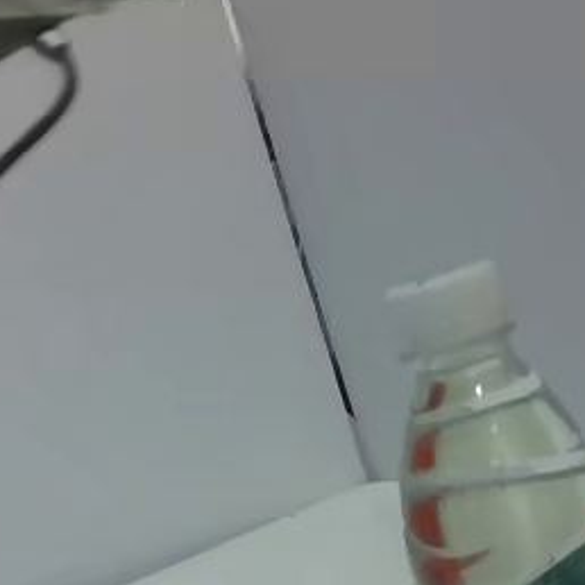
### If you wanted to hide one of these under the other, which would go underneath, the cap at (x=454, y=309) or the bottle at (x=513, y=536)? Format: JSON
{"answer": "the cap"}

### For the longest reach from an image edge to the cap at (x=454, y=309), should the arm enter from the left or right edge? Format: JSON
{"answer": "left"}

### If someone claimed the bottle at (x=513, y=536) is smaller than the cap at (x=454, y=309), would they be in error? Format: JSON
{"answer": "yes"}

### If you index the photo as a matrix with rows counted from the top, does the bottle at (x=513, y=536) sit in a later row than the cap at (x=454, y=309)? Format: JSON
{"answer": "yes"}

